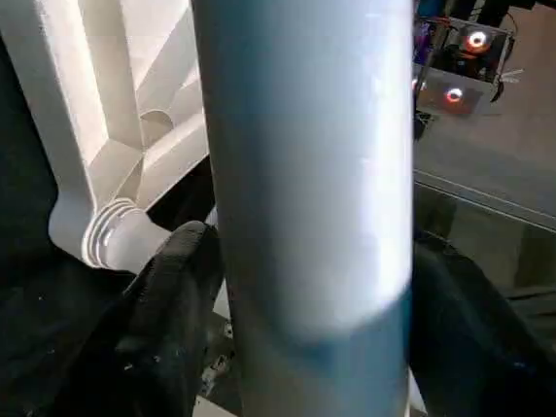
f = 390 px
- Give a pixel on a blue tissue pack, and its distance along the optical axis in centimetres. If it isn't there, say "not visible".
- not visible
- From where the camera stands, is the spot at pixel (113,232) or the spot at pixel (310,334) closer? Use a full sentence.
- The spot at pixel (113,232) and the spot at pixel (310,334) differ in depth, and the closer of them is the spot at pixel (310,334).
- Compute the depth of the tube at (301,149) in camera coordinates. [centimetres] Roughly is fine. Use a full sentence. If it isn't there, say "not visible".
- The z-distance from the camera to the tube at (301,149) is 7 cm.
